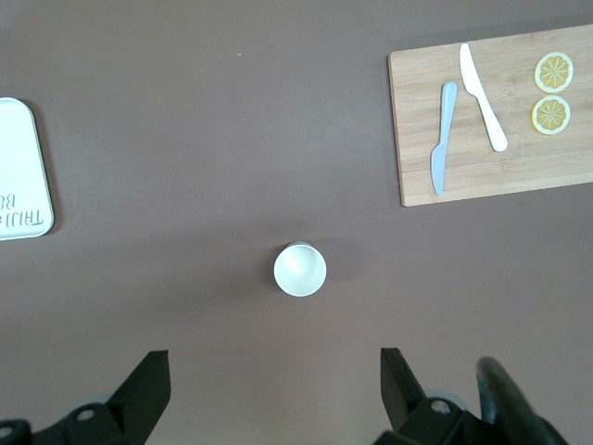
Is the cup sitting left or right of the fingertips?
Right
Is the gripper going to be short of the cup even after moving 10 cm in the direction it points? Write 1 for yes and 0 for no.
1
